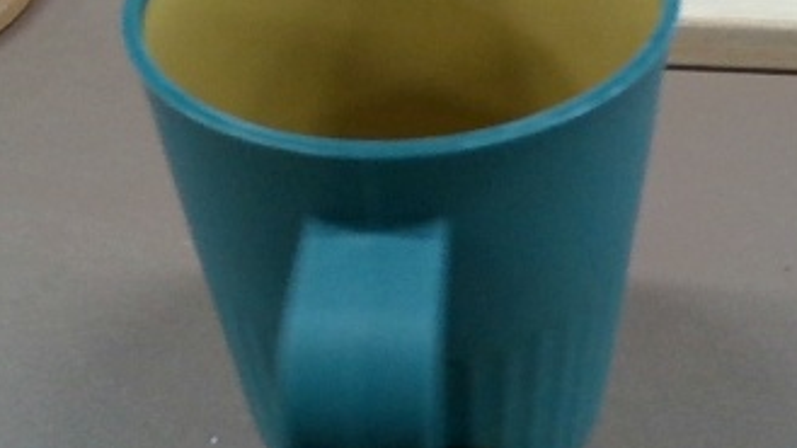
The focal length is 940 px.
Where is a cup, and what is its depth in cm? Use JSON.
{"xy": [400, 64], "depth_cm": 18.7}
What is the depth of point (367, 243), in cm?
11.4
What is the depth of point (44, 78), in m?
0.30
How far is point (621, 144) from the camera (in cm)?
12.7
